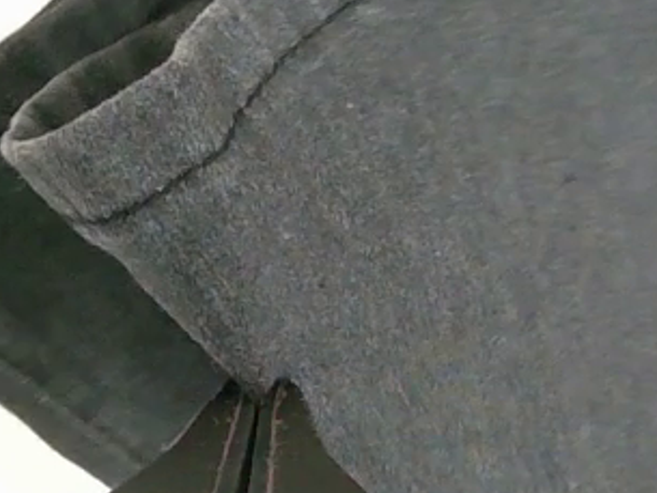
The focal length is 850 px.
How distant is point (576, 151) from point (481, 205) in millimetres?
26

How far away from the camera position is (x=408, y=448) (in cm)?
16.5

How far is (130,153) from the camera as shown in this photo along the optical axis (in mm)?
131

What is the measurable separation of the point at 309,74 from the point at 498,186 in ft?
0.157

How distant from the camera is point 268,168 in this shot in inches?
5.62

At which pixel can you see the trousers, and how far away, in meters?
(524, 168), 0.172 meters

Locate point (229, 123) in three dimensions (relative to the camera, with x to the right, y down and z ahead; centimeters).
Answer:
(-1.6, -2.0, 13.8)

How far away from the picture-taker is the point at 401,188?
15.7 cm

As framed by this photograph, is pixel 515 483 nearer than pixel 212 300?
No

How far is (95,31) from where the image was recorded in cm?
14.7

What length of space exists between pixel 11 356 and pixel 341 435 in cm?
6.4

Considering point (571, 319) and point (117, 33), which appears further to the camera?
point (571, 319)

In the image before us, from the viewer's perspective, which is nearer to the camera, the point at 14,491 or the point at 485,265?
the point at 485,265

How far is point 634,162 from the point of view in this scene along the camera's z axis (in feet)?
0.612

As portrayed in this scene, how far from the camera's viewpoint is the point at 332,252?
0.497ft

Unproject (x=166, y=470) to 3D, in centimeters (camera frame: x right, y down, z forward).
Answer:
(-1.9, 2.7, 9.8)

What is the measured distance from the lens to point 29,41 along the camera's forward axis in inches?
5.69

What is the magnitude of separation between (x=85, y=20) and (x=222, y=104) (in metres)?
0.032
